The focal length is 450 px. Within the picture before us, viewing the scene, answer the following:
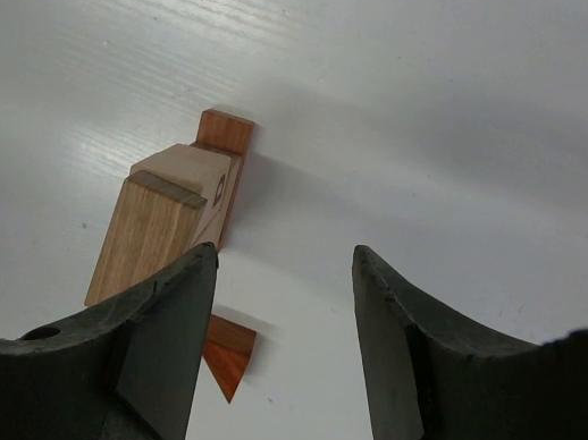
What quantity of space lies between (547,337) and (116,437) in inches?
12.24

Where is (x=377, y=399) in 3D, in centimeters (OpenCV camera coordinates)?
(1.9, 4.1, 10.4)

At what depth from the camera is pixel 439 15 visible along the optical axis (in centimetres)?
24.4

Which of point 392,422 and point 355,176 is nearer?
point 392,422

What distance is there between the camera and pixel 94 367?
0.215 ft

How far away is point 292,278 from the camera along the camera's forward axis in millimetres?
305

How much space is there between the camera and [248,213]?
0.291 metres

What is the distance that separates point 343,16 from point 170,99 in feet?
0.373

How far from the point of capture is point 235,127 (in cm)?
26.0

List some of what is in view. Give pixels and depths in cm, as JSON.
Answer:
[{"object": "wedge", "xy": [227, 355], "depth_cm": 29.4}, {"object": "tower", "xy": [170, 219], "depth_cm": 16.7}]

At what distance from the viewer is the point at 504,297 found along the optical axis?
0.978 ft

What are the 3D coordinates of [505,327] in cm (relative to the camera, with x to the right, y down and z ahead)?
(14.5, 7.3, 30.5)

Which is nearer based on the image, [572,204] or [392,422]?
[392,422]

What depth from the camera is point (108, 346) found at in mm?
71

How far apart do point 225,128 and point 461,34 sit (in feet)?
0.477

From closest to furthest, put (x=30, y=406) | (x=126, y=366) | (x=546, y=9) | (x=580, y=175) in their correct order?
(x=30, y=406) → (x=126, y=366) → (x=546, y=9) → (x=580, y=175)

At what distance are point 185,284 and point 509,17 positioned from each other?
0.235 metres

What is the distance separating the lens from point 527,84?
25.2 cm
